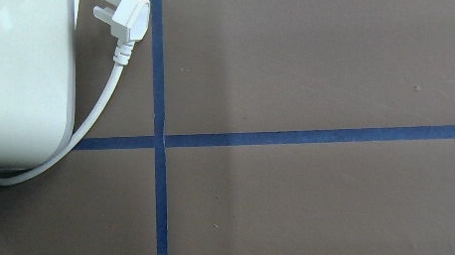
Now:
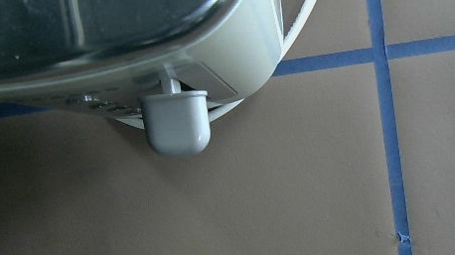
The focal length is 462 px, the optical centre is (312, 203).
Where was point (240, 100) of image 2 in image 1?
[45, 168]
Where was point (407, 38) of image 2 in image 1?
[183, 131]
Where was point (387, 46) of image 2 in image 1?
[166, 136]
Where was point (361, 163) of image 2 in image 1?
[135, 231]
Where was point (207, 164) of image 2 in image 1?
[21, 214]
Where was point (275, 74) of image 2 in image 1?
[77, 149]
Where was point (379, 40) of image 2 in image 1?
[159, 130]
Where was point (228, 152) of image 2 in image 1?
[37, 207]
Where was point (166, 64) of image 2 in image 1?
out of view
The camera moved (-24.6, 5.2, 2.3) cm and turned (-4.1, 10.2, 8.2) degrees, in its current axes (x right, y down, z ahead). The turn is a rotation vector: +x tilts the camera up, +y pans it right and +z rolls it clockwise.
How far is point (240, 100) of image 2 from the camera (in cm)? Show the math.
Match in image 1: (45, 168)
Lens distortion: small
Without the rotation = (45, 168) rotated by (4.1, -10.2, -8.2) degrees = (-86, 178)
Shift in x = -86 − 240 = -326 px
Pixels from centre = -86 − 312 = -398 px
Depth = (focal length × move right − pixels from centre × move ahead) ÷ shift = (462 × (-24.6) − (-398) × 2.3) ÷ (-326) = (-11365.2 − (-915.4)) ÷ (-326) = -10449.8 ÷ (-326) = 32.1 cm
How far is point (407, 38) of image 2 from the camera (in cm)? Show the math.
Match in image 1: (183, 131)
Lens distortion: small
Without the rotation = (183, 131) rotated by (4.1, -10.2, -8.2) degrees = (74, 117)
Shift in x = 74 − 407 = -333 px
Pixels from centre = 74 − 312 = -238 px
Depth = (focal length × move right − pixels from centre × move ahead) ÷ shift = (462 × (-24.6) − (-238) × 2.3) ÷ (-333) = (-11365.2 − (-547.4)) ÷ (-333) = -10817.8 ÷ (-333) = 32.5 cm
